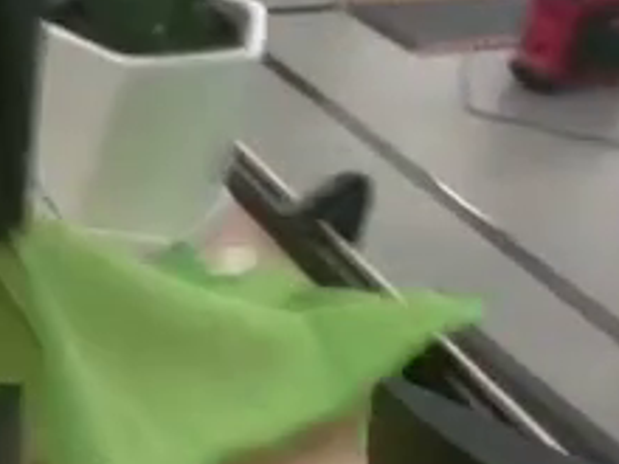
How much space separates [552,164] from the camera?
109.67 inches

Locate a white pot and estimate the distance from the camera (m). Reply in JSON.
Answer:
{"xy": [156, 113], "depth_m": 0.474}

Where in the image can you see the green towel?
(142, 366)

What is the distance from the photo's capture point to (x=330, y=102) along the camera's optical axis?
112.05 inches

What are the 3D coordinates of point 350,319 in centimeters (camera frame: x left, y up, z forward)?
(-1.8, -4.3, 46.1)

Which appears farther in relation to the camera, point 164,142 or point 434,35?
point 434,35

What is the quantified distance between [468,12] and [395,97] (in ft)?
2.73

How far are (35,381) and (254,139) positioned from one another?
2.37 m

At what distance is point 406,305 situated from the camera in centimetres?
48.6

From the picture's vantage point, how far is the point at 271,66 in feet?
9.88

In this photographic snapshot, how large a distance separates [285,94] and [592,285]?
106.2cm

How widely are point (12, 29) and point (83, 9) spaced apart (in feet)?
1.06

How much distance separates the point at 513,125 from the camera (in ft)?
9.72

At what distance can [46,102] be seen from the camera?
489 millimetres

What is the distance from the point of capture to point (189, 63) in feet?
1.52

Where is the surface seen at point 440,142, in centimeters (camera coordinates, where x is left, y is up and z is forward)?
(-35.5, 25.6, 276.0)

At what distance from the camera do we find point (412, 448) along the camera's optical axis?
10.2 cm
